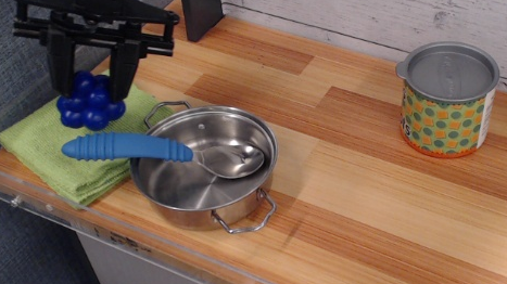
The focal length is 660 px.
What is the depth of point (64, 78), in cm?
43.8
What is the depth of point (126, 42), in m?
0.43
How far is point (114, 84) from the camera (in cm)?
45.7
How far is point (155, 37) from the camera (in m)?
0.45
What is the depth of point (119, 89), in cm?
45.3
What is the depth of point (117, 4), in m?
0.42
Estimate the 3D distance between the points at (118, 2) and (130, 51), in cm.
3.4
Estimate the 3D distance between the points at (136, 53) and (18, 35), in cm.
7.2
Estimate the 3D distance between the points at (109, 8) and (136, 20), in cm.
1.9
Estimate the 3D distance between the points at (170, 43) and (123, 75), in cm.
3.9
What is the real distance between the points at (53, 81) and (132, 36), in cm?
6.1
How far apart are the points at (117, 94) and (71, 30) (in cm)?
5.3
